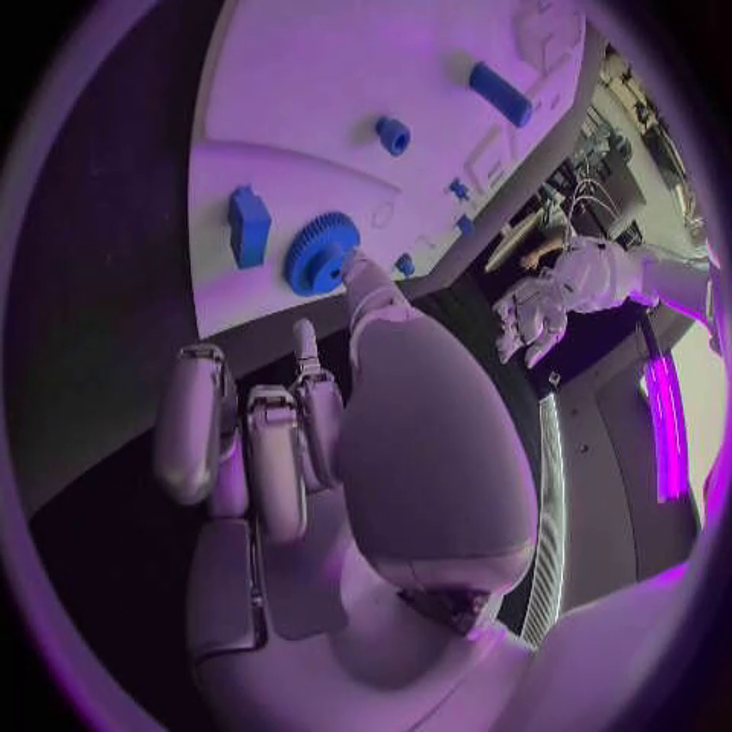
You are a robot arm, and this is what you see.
Now determine: pixel [459, 163] or pixel [493, 191], which is farther from the camera? -> pixel [493, 191]
Now determine: pixel [333, 199] or pixel [337, 139], which is farther from the camera? -> pixel [333, 199]
Now determine: pixel [227, 327] or pixel [389, 246], which is farther from the camera? -> pixel [389, 246]
